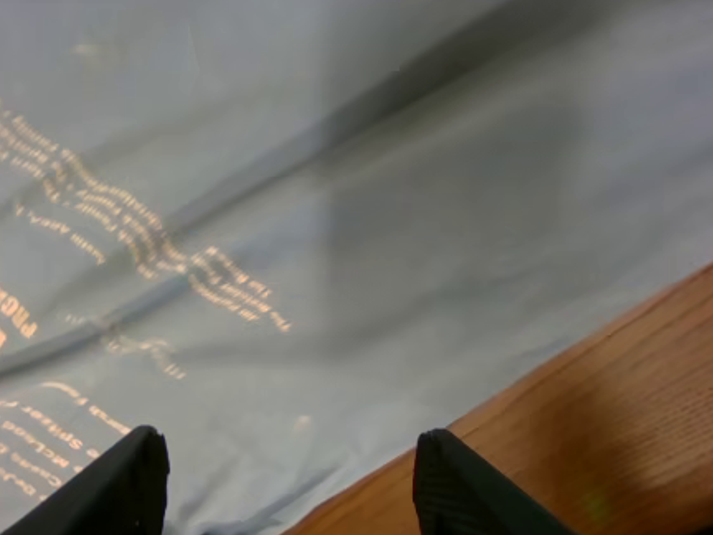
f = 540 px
So which is further, the spot at pixel (278, 96) or the spot at pixel (164, 306)?
The spot at pixel (164, 306).
Depth to the spot at pixel (495, 336), please. Answer in m.
0.262 metres.
Not the pixel distance, the real one: how far is the spot at pixel (10, 152) from the spot at pixel (164, 306), in m?
0.099 metres.
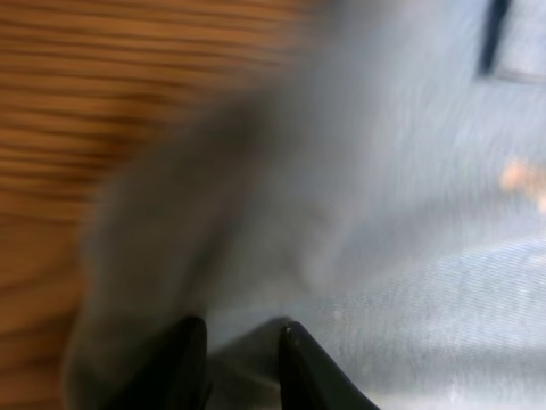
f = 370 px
Depth to the spot at pixel (428, 39), please. Answer in m.
0.103 metres.
Not the pixel distance, the real one: how far is the spot at pixel (539, 150) from the spot at pixel (524, 39), in m?
0.031 metres.
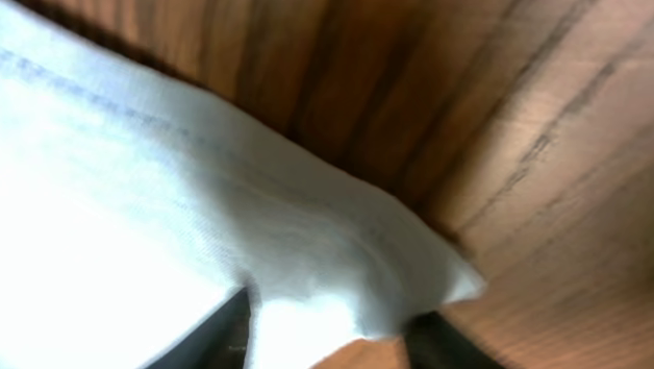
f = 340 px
Depth to the spot at pixel (612, 188), please. Answer in m.
0.063 metres.
Not the pixel distance, the real one: how far is the spot at pixel (636, 346) from the spot at pixel (192, 202), in m?
0.128 metres.
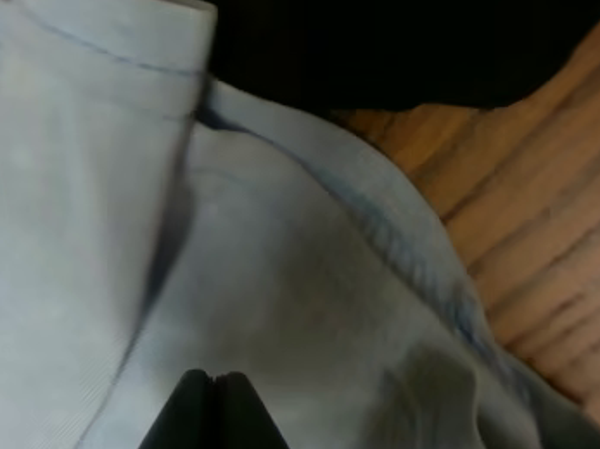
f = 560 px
Depth to the spot at pixel (412, 154), please. Answer in m.
0.101 metres.
Not the pixel distance, the real one: how far is the spot at pixel (165, 128) from the spot at pixel (158, 57), in m?
0.013 metres.
